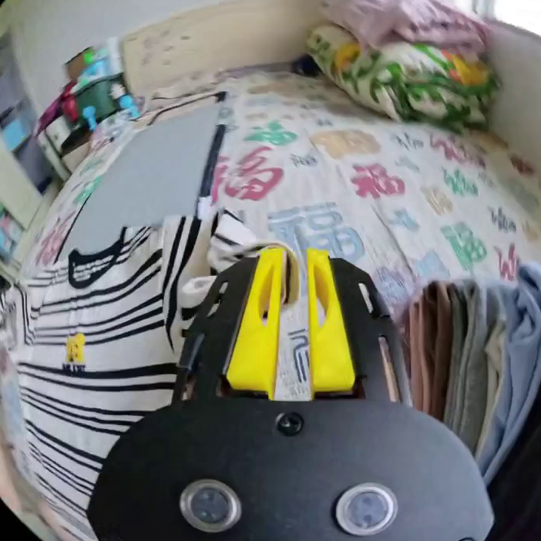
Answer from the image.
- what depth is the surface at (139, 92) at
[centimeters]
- 127.9 cm
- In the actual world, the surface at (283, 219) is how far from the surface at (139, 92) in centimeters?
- 201.8 cm
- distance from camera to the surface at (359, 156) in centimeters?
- 51.2 cm
